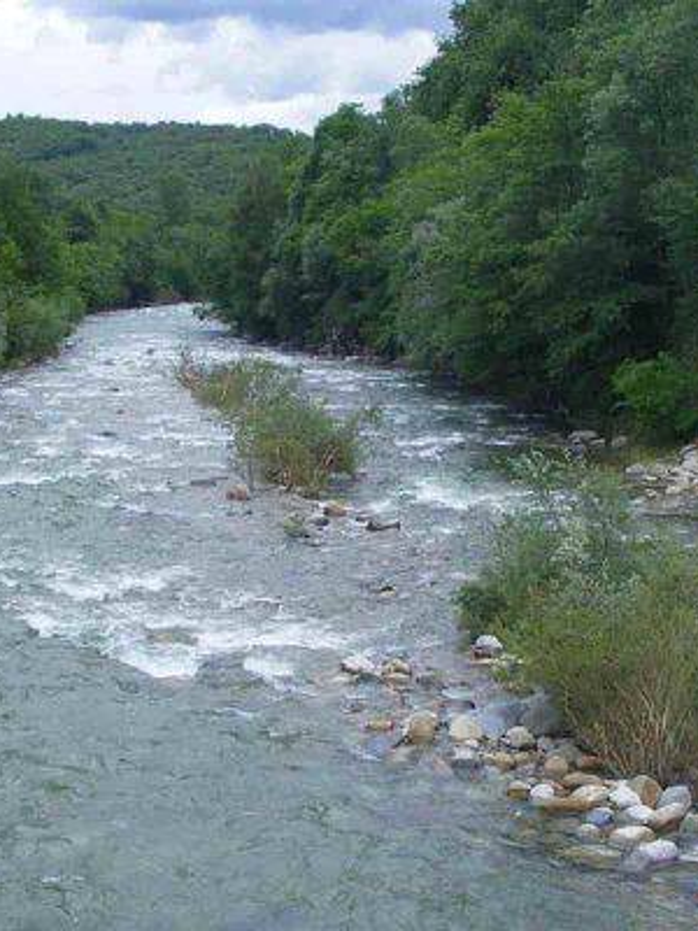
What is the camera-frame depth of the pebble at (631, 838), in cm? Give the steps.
Opposite edges: (608, 841), (654, 833)
Real size parallel to the image plane ≈ 33.0 cm
Size in the image = √((654 - 608)² + (841 - 833)²) = 47 px
Focal length ≈ 1240 px
Depth = focal length × real size / size in the image = 1240 × 33.0 / 47 = 870.6 cm
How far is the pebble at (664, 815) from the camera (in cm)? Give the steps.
Opposite edges: (646, 821), (687, 813)
Real size parallel to the image plane ≈ 30.1 cm
Size in the image = √((687 - 646)² + (821 - 813)²) = 42 px
Depth = focal length × real size / size in the image = 1240 × 30.1 / 42 = 888.7 cm
